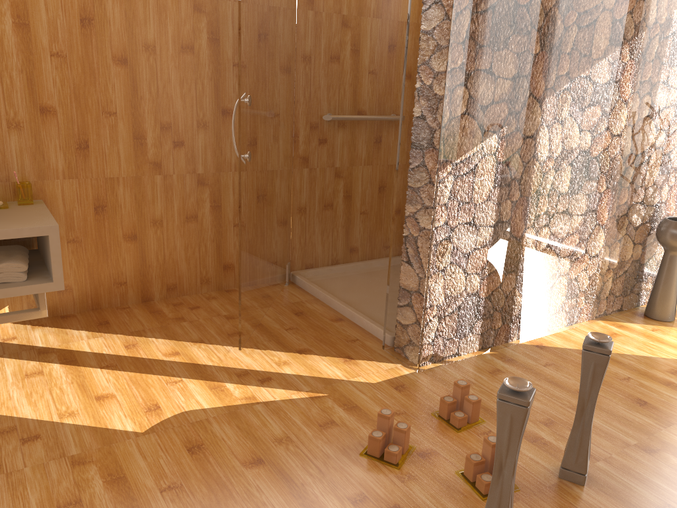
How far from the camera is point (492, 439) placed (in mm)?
1803

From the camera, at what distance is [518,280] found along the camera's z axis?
2.64m

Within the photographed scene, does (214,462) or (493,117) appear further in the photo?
(493,117)

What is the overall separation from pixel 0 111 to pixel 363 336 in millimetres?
1857

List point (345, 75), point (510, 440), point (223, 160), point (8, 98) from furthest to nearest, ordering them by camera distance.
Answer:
point (345, 75) → point (223, 160) → point (8, 98) → point (510, 440)

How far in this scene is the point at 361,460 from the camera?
6.13 ft

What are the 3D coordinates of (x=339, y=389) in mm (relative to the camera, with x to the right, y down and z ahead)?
(4, 528, 2288)

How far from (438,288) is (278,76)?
1.25 metres

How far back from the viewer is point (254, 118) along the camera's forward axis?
241 centimetres

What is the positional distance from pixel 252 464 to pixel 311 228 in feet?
6.01

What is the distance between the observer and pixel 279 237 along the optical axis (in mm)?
3067

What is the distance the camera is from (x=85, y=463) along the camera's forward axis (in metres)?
1.79

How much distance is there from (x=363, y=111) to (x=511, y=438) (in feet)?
7.87

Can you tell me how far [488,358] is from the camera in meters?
2.61

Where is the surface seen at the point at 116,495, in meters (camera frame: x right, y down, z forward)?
(-0.63, 0.68, 1.66)

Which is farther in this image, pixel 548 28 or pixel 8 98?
pixel 8 98

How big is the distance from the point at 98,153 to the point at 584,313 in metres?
2.52

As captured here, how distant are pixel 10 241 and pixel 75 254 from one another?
10.8 inches

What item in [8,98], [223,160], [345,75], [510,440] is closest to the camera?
[510,440]

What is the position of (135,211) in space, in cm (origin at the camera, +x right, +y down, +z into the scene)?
(-100, -21, 289)

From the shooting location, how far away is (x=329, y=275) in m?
3.54

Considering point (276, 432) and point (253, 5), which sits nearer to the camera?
point (276, 432)

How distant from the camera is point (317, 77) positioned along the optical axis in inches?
127
